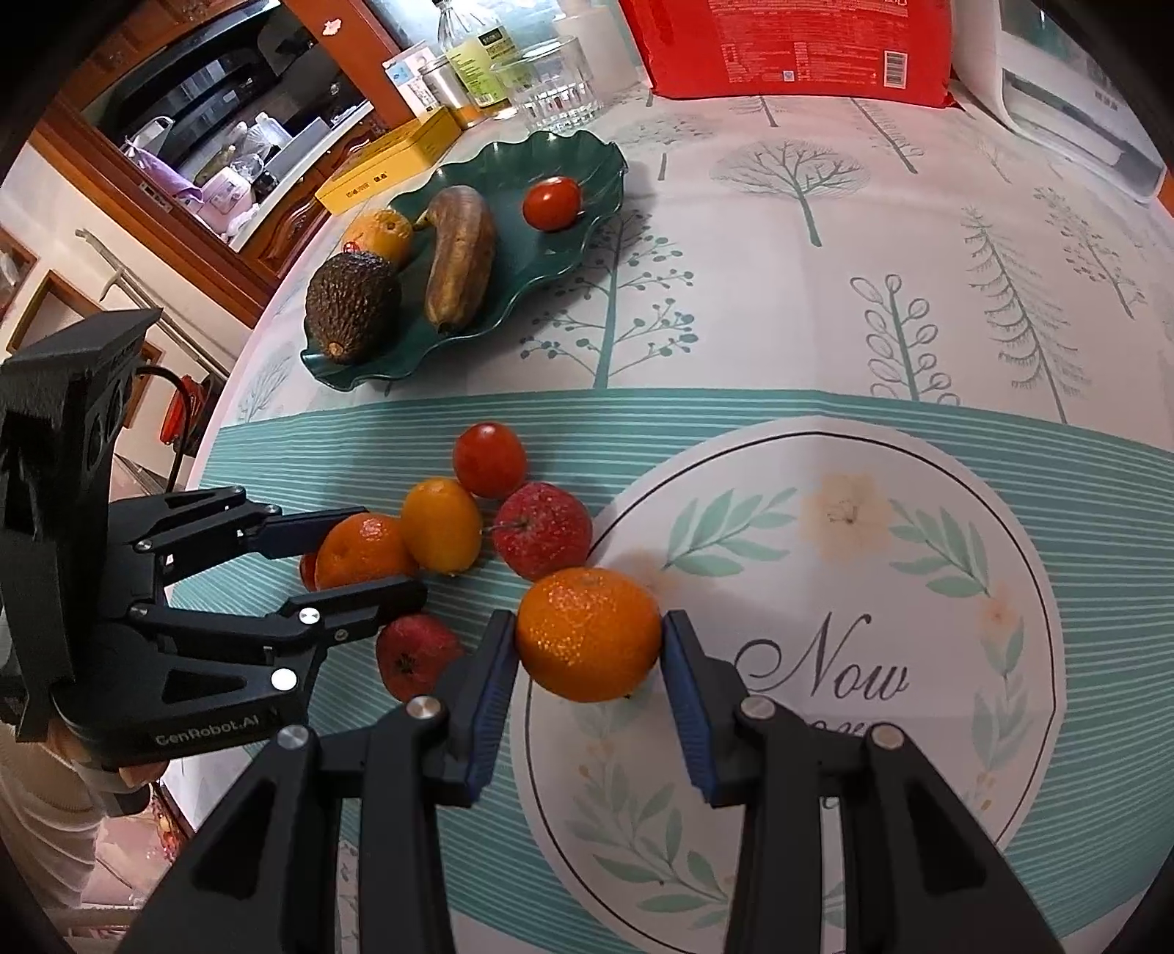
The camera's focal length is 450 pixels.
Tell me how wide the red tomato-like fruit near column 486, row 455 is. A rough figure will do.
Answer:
28 mm.
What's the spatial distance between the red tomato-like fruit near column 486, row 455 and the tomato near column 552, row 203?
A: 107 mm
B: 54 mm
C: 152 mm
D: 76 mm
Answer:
C
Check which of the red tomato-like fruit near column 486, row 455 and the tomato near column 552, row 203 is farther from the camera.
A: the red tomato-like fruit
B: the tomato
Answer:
B
